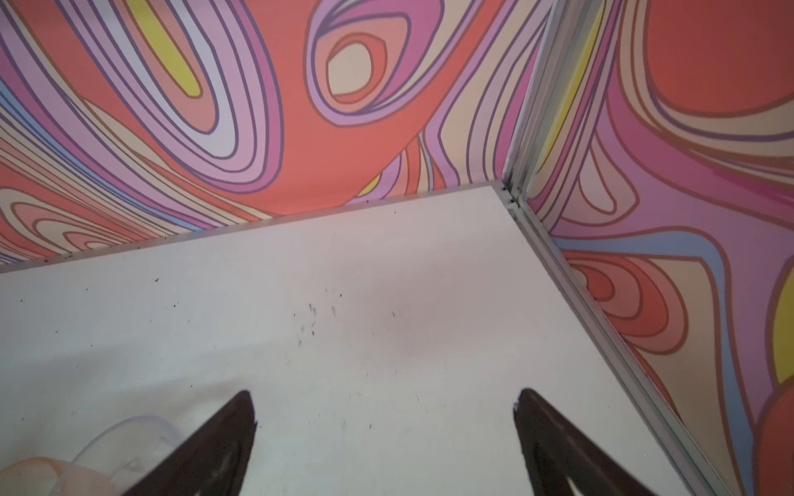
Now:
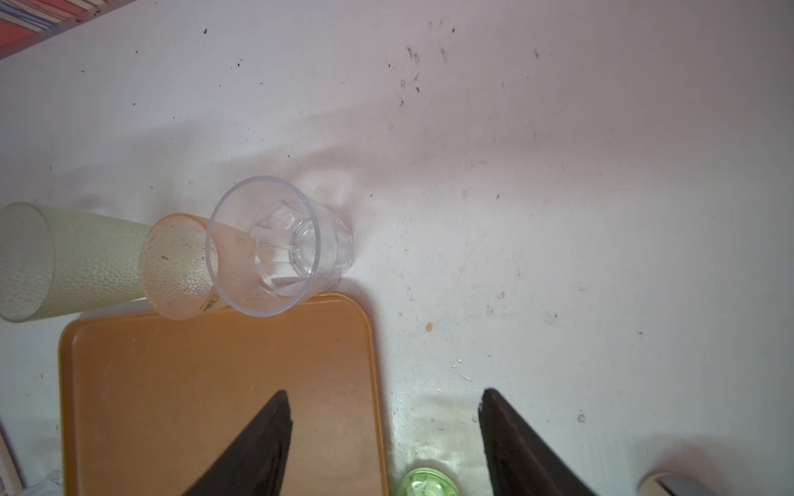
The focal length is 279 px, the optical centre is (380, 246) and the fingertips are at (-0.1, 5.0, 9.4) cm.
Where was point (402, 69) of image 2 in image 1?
[303, 317]
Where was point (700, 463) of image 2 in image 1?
out of view
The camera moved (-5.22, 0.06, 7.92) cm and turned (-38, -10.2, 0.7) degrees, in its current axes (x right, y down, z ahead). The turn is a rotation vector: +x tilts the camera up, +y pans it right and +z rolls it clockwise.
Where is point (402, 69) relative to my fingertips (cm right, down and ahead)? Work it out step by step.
Same point in image 1: (303, 317)
Lens distortion: small, but non-square pixels can throw off triangulation
Estimated depth ≈ 24.9 cm
Right of the camera ≈ 1.9 cm
Down from the camera ≈ -14.9 cm
From the fingertips = (right, down, depth) − fingertips = (1.9, -14.9, 24.9) − (-0.1, 5.0, 9.4) = (2.0, -19.9, 15.5) cm
Between the fingers? no
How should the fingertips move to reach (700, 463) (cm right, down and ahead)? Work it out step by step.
Same point in image 1: out of view, so can't triangulate
Estimated depth ≈ 19.0 cm
Right of the camera ≈ 21.9 cm
Down from the camera ≈ 13.8 cm
From the fingertips = (right, down, depth) − fingertips = (21.9, 13.8, 19.0) − (-0.1, 5.0, 9.4) = (22.0, 8.8, 9.6) cm
Between the fingers? no
